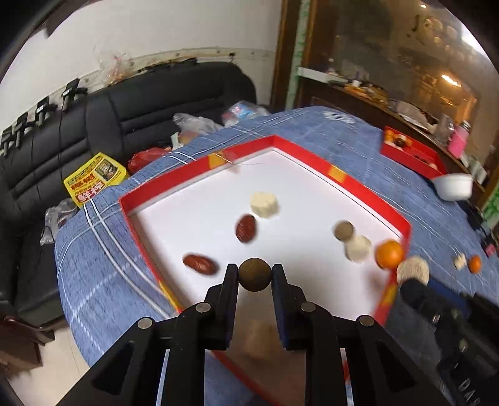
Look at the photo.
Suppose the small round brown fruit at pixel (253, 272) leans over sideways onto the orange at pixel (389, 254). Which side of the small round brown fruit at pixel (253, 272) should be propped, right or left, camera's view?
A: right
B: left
A
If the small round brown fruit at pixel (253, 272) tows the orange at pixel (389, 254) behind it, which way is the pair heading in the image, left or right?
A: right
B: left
B
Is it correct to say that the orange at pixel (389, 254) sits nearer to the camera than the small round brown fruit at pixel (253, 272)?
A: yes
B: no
B
